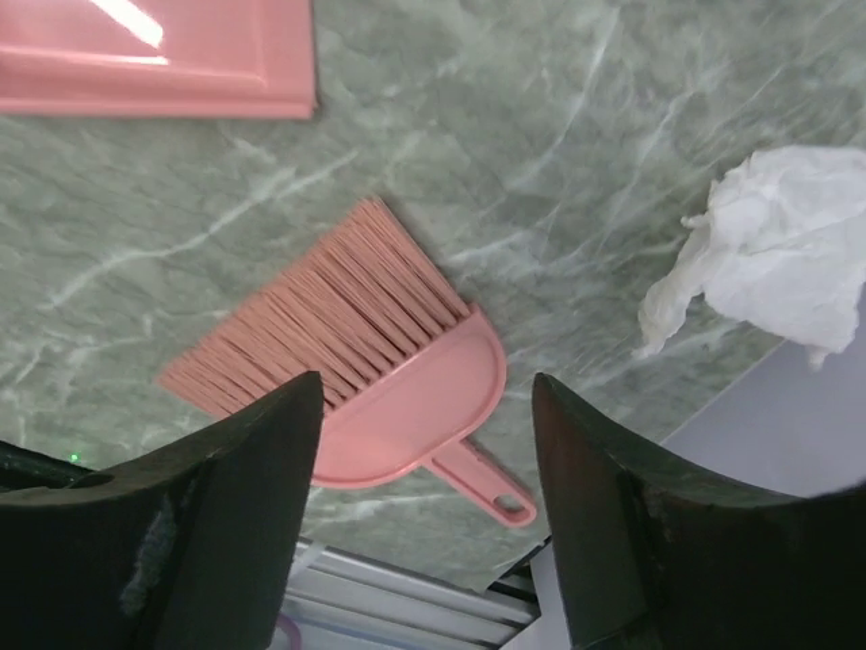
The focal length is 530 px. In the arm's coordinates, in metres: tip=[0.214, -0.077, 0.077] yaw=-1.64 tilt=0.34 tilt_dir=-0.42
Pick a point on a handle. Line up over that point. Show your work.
Handle: pixel (462, 466)
Where the gripper would land: (411, 282)
Offset right in the picture ≈ 0.020 m
Offset up in the picture ≈ -0.106 m
Picture right, in the arm's axes = (cos(yaw), sin(yaw)) = (cos(-1.64), sin(-1.64)) = (-0.069, -0.998)
Picture up, in the arm's axes = (-sin(yaw), cos(yaw)) = (0.998, -0.069)
Move = offset right × picture right + offset up × picture up = 0.020 × (-0.069, -0.998) + (-0.106) × (0.998, -0.069) = (-0.107, -0.013) m
New position = tip + move = (0.214, -0.077) + (-0.107, -0.013) = (0.107, -0.090) m
Length of the move = √((-0.107)² + (-0.013)²) = 0.108 m
Already lined up (within 0.02 m)? 0.108 ≥ 0.02, so no
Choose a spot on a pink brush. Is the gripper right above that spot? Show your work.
Pink brush: pixel (361, 312)
Where the gripper would land: (411, 282)
Offset right in the picture ≈ -0.020 m
Offset up in the picture ≈ -0.013 m
Picture right, in the arm's axes = (cos(yaw), sin(yaw)) = (cos(-1.64), sin(-1.64)) = (-0.069, -0.998)
Picture up, in the arm's axes = (-sin(yaw), cos(yaw)) = (0.998, -0.069)
Move = offset right × picture right + offset up × picture up = -0.020 × (-0.069, -0.998) + (-0.013) × (0.998, -0.069) = (-0.012, 0.021) m
New position = tip + move = (0.214, -0.077) + (-0.012, 0.021) = (0.202, -0.056) m
Length of the move = √((-0.012)² + 0.021²) = 0.024 m
Lined up (within 0.02 m)? 0.024 ≥ 0.02, so no
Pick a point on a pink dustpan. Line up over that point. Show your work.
Pink dustpan: pixel (76, 57)
Where the gripper would land: (411, 282)
Offset right in the picture ≈ -0.096 m
Offset up in the picture ≈ 0.080 m
Picture right, in the arm's axes = (cos(yaw), sin(yaw)) = (cos(-1.64), sin(-1.64)) = (-0.069, -0.998)
Picture up, in the arm's axes = (-sin(yaw), cos(yaw)) = (0.998, -0.069)
Move = offset right × picture right + offset up × picture up = -0.096 × (-0.069, -0.998) + 0.080 × (0.998, -0.069) = (0.086, 0.090) m
New position = tip + move = (0.214, -0.077) + (0.086, 0.090) = (0.300, 0.013) m
Length of the move = √(0.086² + 0.090²) = 0.124 m
Already lined up (within 0.02 m)? 0.124 ≥ 0.02, so no
